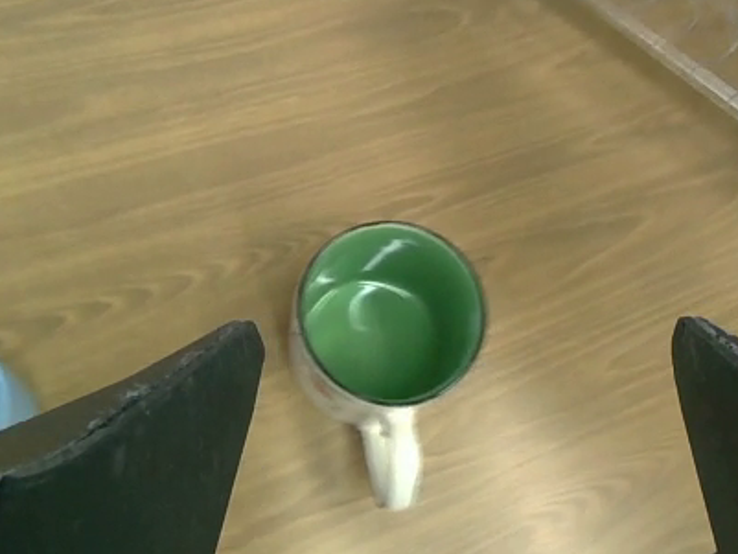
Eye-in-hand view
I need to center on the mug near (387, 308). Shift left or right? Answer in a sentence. The side of the gripper that the mug near (387, 308) is on is the left.
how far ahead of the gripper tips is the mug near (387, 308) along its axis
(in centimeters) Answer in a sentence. For the fingertips to be even with the mug near (387, 308), the arm must advance 19 cm.
